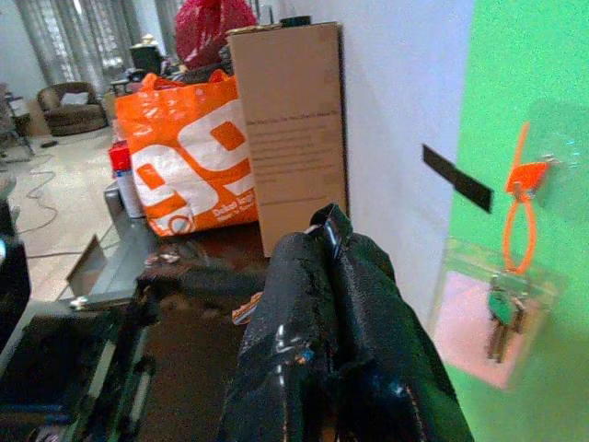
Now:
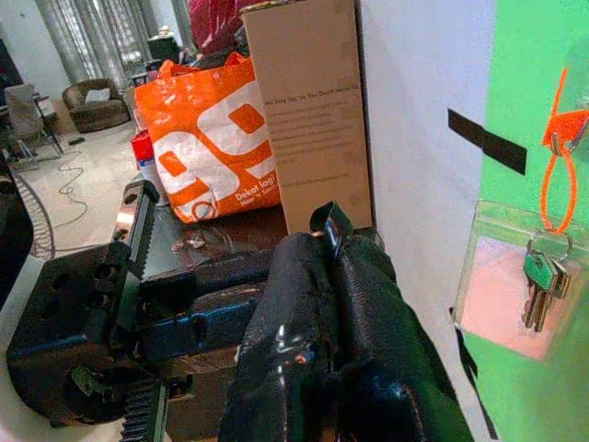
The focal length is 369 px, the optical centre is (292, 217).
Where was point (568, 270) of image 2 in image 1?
[527, 307]
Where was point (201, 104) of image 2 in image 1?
[182, 119]
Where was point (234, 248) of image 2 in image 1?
[209, 263]
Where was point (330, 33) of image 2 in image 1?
[314, 60]
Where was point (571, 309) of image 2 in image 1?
[529, 344]
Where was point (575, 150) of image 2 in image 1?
[534, 198]
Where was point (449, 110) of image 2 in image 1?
[423, 146]
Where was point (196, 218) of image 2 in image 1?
[172, 232]
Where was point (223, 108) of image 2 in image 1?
[204, 124]
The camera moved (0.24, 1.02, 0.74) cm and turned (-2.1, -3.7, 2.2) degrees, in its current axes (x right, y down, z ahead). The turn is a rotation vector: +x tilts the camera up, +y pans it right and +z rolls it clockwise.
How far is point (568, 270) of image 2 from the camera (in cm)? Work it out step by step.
Same point in image 1: (527, 307)
Lens distortion: small
Without the rotation = (527, 307) rotated by (2.1, 3.7, -2.2) degrees = (563, 287)
Disparity in y = 287 - 270 = 17 px
Pixels from centre = 287 - 217 = 70 px
Depth = (focal length × move down - pixels from centre × move ahead) / disparity = (369 × 1.02 - 70 × 0.74) / 17 = (376.38 - 51.8) / 17 = 324.58 / 17 = 19.1 cm
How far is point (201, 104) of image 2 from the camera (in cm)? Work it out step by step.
Same point in image 1: (182, 119)
Lens distortion: small
Without the rotation = (182, 119) rotated by (2.1, 3.7, -2.2) degrees = (203, 110)
Disparity in y = 110 - 104 = 6 px, too small to triangulate
Estimated depth ≈ 72.0 cm
